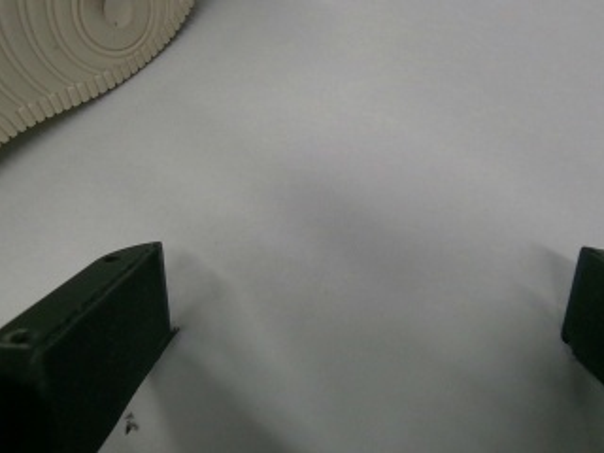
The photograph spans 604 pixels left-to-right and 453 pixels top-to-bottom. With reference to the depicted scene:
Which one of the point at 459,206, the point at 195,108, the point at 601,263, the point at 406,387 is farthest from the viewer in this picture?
the point at 195,108

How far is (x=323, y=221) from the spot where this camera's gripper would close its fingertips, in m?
0.012

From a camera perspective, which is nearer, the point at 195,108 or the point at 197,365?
the point at 197,365

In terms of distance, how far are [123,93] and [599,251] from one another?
14.1cm

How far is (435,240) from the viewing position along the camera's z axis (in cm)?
10.8

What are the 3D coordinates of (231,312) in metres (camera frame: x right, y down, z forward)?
(-0.018, 0.022, 0.104)

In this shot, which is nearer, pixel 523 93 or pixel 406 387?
pixel 406 387

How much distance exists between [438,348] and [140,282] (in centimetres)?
6.8

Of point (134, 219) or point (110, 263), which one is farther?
point (134, 219)

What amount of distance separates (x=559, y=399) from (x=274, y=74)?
4.83 inches

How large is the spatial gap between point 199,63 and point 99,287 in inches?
3.99

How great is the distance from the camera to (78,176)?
0.127 m

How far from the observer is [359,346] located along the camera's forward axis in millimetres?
98

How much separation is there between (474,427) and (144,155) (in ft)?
0.378

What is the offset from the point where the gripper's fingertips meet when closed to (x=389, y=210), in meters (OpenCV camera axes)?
(0.010, -0.011, 0.001)

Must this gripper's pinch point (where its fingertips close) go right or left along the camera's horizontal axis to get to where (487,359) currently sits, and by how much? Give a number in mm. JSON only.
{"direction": "right", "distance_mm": 28}

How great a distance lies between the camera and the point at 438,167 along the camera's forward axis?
116mm

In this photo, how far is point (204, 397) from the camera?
0.308 feet

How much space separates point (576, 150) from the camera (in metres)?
0.116

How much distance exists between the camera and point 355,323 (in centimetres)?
10.1

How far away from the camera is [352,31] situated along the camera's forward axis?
14.2 centimetres

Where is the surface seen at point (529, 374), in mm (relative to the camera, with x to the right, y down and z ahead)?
(53, 34, 92)

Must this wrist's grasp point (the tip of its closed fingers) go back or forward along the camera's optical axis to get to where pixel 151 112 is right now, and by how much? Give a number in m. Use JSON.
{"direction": "forward", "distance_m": 0.023}

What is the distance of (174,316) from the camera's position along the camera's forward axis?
102 mm

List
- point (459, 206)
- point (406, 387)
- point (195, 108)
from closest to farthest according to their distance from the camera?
point (406, 387) → point (459, 206) → point (195, 108)

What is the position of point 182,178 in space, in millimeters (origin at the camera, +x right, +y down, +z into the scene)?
(-35, -14, 123)

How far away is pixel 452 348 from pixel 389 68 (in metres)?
0.090
